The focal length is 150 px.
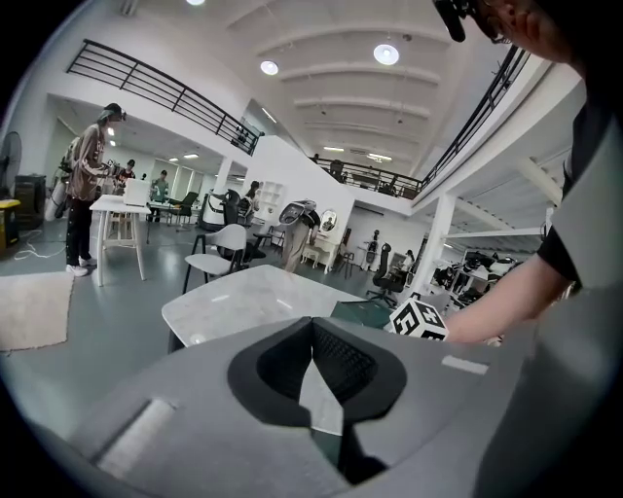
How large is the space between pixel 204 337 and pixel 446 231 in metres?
3.517

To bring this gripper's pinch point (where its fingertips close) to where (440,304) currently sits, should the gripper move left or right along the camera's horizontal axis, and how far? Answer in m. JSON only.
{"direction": "right", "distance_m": 1.565}

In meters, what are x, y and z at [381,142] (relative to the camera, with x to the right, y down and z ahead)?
(3.647, -5.562, 6.419)

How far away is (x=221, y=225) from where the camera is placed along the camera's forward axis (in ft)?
13.863

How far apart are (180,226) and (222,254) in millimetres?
3594

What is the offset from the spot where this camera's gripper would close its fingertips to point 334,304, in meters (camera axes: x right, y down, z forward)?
(0.099, 0.232, 0.577)

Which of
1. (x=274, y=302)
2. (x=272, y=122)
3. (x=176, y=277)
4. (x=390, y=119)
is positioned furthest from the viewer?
(x=272, y=122)

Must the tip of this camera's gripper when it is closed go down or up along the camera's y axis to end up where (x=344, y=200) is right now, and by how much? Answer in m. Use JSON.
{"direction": "up", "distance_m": 1.364}

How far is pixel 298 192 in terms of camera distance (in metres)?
4.405

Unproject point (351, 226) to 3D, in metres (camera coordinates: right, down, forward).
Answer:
(1.587, -0.835, 5.758)

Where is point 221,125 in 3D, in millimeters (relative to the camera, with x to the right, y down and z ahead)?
(-3040, -4053, 3600)

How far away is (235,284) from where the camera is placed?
0.553m

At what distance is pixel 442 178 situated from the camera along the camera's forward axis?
2.266 metres

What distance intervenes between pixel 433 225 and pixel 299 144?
8.073 metres

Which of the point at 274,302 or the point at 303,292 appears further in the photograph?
the point at 303,292

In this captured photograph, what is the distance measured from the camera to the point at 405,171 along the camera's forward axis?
7.679 meters

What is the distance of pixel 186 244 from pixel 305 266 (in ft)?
9.622

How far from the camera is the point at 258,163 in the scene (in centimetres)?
486.5

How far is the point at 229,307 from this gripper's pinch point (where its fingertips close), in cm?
43.4

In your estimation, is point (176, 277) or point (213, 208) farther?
point (213, 208)

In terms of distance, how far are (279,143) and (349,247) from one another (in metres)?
4.753

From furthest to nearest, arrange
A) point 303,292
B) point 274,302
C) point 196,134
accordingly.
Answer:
point 196,134 → point 303,292 → point 274,302

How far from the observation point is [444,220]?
7.459ft

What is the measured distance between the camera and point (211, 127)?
137.63 inches

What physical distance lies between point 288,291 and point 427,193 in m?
4.373

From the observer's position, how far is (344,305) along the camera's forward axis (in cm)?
52.9

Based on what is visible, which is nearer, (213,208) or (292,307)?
(292,307)
